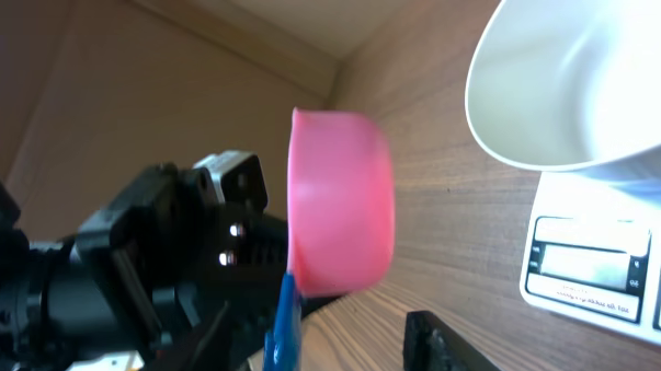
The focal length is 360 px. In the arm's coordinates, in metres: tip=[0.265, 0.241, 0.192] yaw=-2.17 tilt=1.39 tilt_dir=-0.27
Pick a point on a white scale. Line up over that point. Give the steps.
White scale: at (599, 277)
Going straight down, the gripper lands: below the image
Offset right in the image ≈ 0.001 m
Offset up in the image ≈ 0.070 m
Image right, in the arm's axes = (cos(yaw), sin(yaw)) = (cos(-2.17), sin(-2.17)) = (-0.564, -0.826)
Image up, in the arm's axes = (-sin(yaw), cos(yaw)) = (0.826, -0.564)
Move = offset right * image right + offset up * image up = 0.001 * (-0.564, -0.826) + 0.070 * (0.826, -0.564) = (0.057, -0.040) m
Goal = tip + move = (0.265, 0.241) + (0.057, -0.040) = (0.322, 0.201) m
Distance to move = sqrt(0.057^2 + (-0.040)^2) = 0.070 m
Lined up already (within 0.02 m)? 0.070 >= 0.02, so no
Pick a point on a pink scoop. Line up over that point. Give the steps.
Pink scoop: at (341, 182)
Going straight down, the gripper lands: below the image
Offset right in the image ≈ 0.018 m
Offset up in the image ≈ 0.037 m
Image right, in the arm's axes = (cos(yaw), sin(yaw)) = (cos(-2.17), sin(-2.17)) = (-0.564, -0.826)
Image up, in the arm's axes = (-sin(yaw), cos(yaw)) = (0.826, -0.564)
Move = offset right * image right + offset up * image up = 0.018 * (-0.564, -0.826) + 0.037 * (0.826, -0.564) = (0.020, -0.036) m
Goal = tip + move = (0.265, 0.241) + (0.020, -0.036) = (0.285, 0.205) m
Distance to move = sqrt(0.020^2 + (-0.036)^2) = 0.041 m
Lined up already (within 0.02 m)? 0.041 >= 0.02, so no
